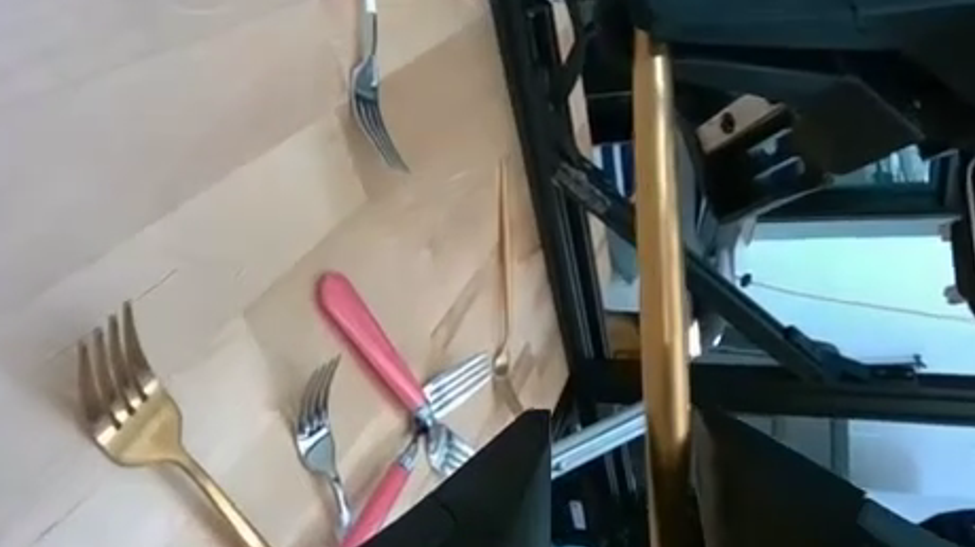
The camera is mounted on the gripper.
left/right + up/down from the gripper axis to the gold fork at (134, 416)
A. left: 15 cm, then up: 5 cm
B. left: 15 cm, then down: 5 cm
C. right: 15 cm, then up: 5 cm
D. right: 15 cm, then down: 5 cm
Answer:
B
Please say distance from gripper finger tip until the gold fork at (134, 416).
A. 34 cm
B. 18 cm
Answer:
B
